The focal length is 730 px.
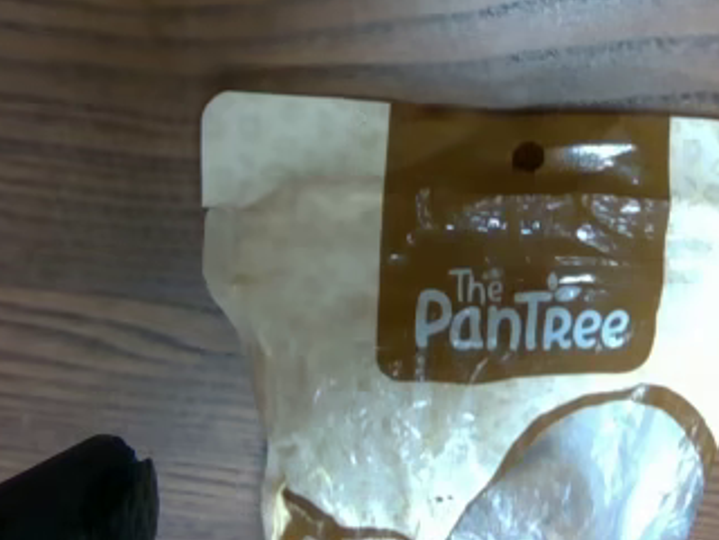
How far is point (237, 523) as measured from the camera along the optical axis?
24.0cm

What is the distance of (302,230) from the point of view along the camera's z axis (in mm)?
176

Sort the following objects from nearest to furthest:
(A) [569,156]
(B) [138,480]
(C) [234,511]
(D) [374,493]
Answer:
1. (B) [138,480]
2. (A) [569,156]
3. (D) [374,493]
4. (C) [234,511]

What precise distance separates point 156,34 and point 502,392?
119 millimetres

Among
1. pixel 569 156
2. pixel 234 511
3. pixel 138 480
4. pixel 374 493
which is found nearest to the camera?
pixel 138 480

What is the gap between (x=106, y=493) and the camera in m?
0.096

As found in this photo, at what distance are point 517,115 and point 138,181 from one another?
0.098 meters

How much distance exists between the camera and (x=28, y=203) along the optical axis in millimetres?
201

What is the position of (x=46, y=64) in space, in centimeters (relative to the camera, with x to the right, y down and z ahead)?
(-7.4, -4.9, 18.6)

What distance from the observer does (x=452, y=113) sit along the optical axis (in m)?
0.180

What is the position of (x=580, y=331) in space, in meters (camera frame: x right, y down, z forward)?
(0.054, 0.015, 0.173)

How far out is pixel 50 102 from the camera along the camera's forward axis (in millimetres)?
190

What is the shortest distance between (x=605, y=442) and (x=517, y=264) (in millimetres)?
60

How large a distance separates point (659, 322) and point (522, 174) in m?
0.052

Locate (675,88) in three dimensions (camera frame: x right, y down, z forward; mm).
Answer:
(82, -47, 177)

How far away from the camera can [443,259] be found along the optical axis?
0.171 meters

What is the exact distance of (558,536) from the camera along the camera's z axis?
197 mm

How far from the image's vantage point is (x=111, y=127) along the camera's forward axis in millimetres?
191

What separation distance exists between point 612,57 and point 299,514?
14.6cm

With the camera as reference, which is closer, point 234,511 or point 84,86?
point 84,86

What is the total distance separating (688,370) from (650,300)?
0.092ft

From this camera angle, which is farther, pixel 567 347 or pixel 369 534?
pixel 369 534
